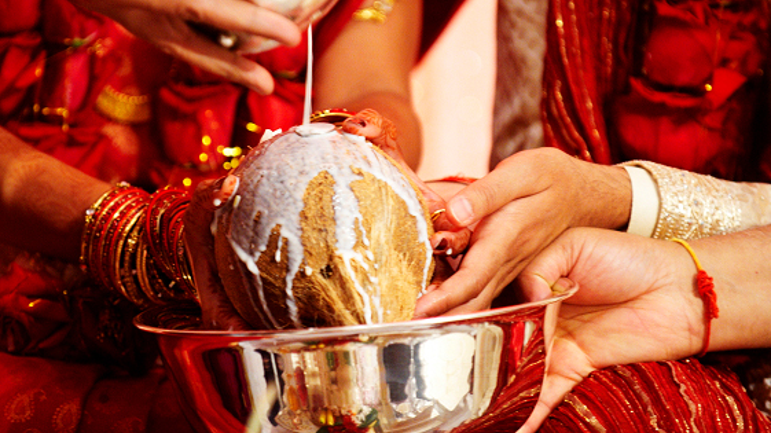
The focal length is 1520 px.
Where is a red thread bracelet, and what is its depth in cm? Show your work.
Position in the image: (702, 292)
Edge pixels: (686, 241), (708, 349)
Size in pixels = √((708 - 686)² + (349 - 241)²) = 110 px
Physical size ≈ 6.3 cm
Distance from the camera = focal length × physical size / size in pixels = 1520 × 6.3 / 110 = 87.1 cm
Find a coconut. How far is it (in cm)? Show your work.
Position in the image: (322, 234)
Edge pixels: (217, 212), (429, 256)
Size in pixels = √((429 - 217)² + (256 - 212)²) = 217 px
Physical size ≈ 10.3 cm
Distance from the camera = focal length × physical size / size in pixels = 1520 × 10.3 / 217 = 72.1 cm
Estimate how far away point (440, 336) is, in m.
0.664
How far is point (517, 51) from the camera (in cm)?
114.7
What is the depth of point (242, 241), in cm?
74.0
